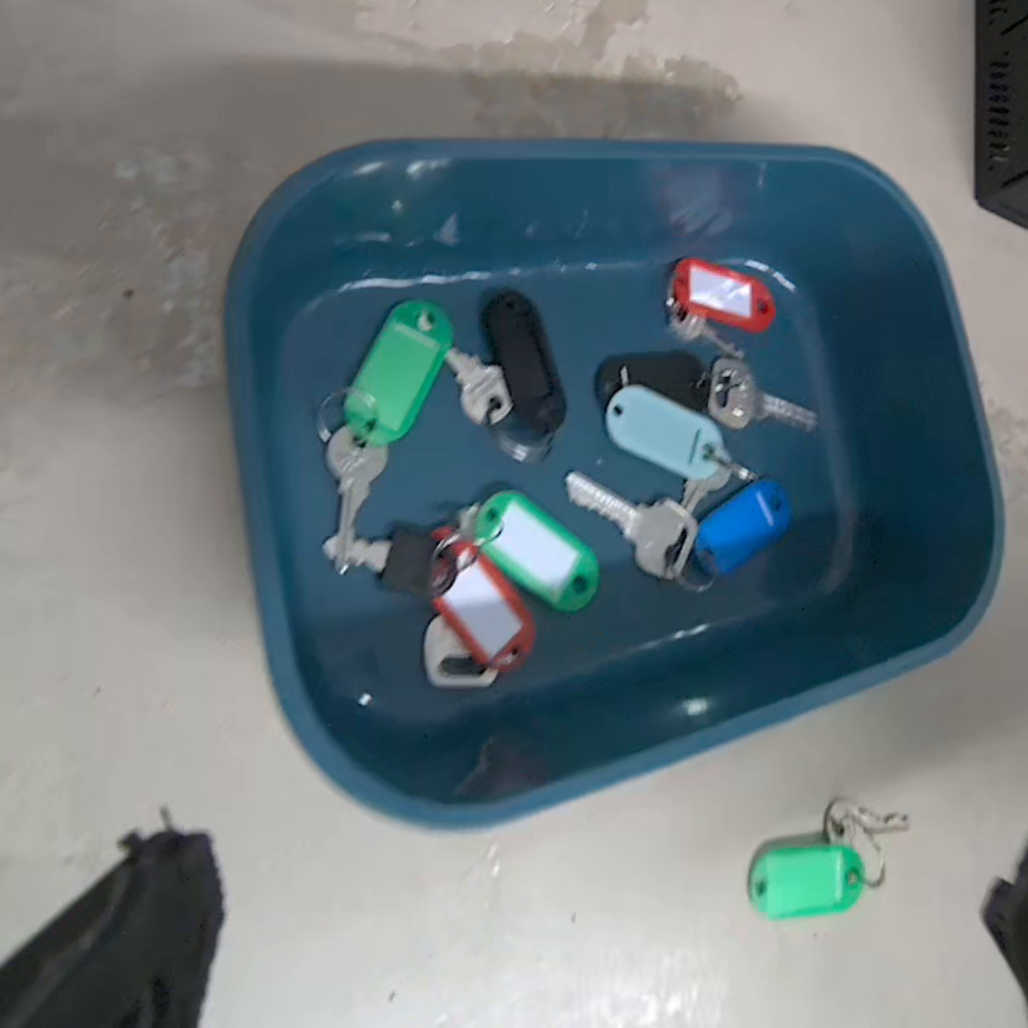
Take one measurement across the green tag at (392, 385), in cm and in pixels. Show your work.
Real size ≈ 4.9 cm
Opposite edges: (363, 443), (433, 304)
Size in the image = √((433 − 363)² + (443 − 304)²) = 156 px
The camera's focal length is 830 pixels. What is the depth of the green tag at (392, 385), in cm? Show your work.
Depth = focal length × real size ÷ size in the image = 830 × 4.9 ÷ 156 = 26.1 cm
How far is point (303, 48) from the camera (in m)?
0.279
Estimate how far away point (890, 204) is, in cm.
29.6
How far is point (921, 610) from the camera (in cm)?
29.0
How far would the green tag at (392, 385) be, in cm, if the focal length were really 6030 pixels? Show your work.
Depth = focal length × real size ÷ size in the image = 6030 × 4.9 ÷ 156 = 189.4 cm
